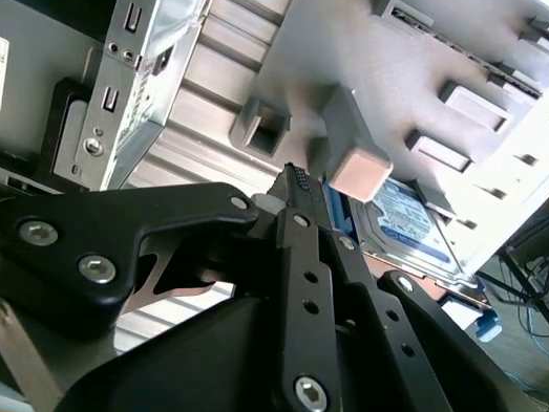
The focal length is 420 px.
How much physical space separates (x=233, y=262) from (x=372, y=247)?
0.515ft

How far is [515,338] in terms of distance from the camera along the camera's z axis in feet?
5.160

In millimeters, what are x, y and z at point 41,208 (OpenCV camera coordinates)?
(-45, 0, 79)

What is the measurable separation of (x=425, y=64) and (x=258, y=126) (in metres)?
0.141

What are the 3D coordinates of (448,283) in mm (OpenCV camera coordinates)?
(109, 49, 261)

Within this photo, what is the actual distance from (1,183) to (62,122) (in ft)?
0.178

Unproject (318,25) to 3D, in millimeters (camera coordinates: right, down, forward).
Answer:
(34, -138, 321)

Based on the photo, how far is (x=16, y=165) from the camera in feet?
0.700

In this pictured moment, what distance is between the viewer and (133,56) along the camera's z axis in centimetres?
17.7

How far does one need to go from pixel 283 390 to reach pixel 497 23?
0.345 meters

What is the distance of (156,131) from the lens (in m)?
0.346

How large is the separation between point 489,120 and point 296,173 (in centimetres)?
25.6

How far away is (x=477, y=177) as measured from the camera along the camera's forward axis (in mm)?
386

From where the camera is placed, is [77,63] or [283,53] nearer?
[77,63]

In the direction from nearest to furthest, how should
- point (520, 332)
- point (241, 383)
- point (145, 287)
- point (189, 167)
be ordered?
1. point (241, 383)
2. point (145, 287)
3. point (189, 167)
4. point (520, 332)

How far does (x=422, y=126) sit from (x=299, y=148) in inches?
4.16

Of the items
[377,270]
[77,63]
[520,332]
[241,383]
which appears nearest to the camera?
[241,383]

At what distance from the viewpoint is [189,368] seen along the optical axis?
0.066 m

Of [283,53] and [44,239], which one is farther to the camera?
[283,53]

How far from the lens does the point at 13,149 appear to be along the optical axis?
0.703ft

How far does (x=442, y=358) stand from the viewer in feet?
0.319

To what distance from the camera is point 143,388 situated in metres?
0.059

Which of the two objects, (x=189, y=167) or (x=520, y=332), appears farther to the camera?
(x=520, y=332)
